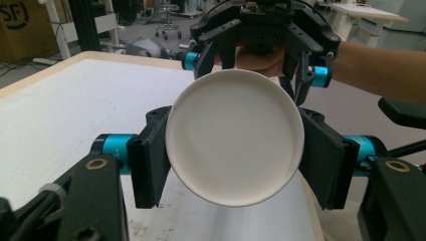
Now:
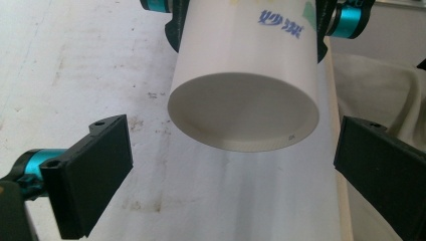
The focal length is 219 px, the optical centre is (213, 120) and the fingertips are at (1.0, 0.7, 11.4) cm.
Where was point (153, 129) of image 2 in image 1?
[155, 235]
